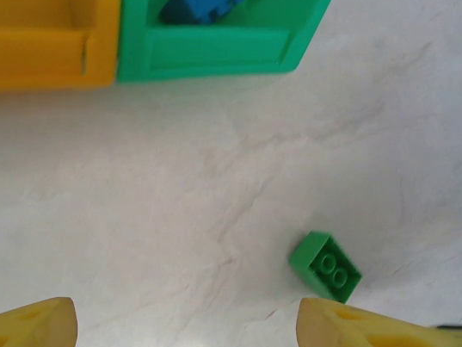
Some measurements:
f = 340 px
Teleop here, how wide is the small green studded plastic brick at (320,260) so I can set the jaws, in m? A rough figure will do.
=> 0.03
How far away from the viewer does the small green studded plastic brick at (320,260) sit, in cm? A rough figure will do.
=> 24
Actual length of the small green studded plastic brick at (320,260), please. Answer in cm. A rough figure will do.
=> 5
